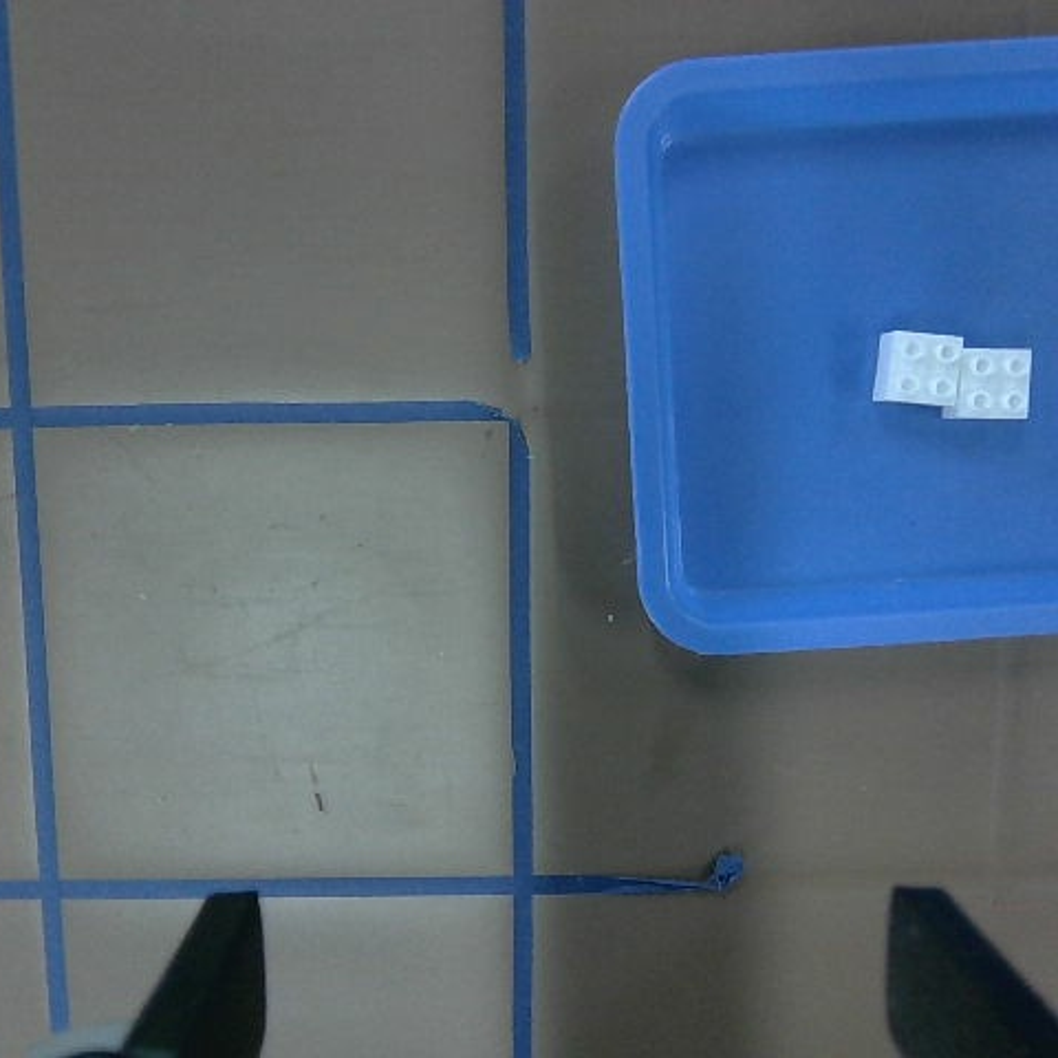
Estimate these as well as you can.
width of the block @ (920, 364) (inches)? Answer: It measures about 1.4 inches.
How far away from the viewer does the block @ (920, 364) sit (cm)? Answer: Around 47.2 centimetres.
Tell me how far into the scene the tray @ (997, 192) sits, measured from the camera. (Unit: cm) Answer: Roughly 48.1 centimetres from the viewpoint.
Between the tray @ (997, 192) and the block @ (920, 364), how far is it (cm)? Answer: ~9.3 centimetres
